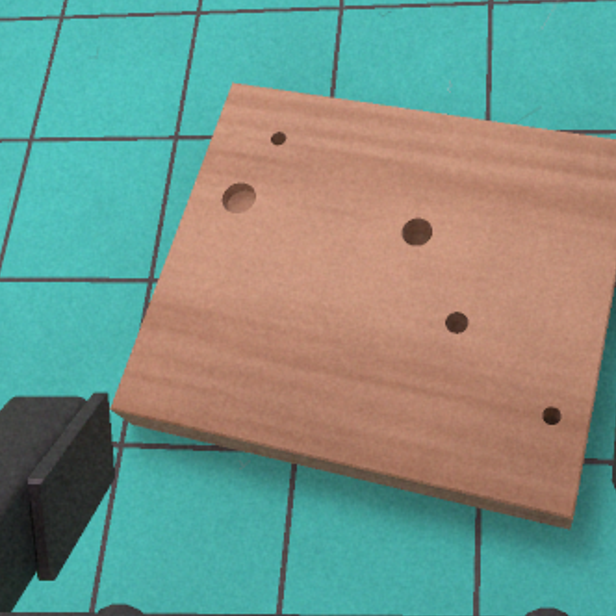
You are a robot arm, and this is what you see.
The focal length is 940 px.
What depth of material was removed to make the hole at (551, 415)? 0.8 centimeters
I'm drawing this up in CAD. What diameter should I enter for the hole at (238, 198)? 0.9 centimeters
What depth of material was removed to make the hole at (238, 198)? 0.4 centimeters
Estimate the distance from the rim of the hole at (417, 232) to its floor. 0.8 centimeters
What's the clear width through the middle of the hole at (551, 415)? 0.4 centimeters
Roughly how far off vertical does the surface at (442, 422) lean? 90°
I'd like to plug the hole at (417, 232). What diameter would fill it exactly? 0.8 centimeters
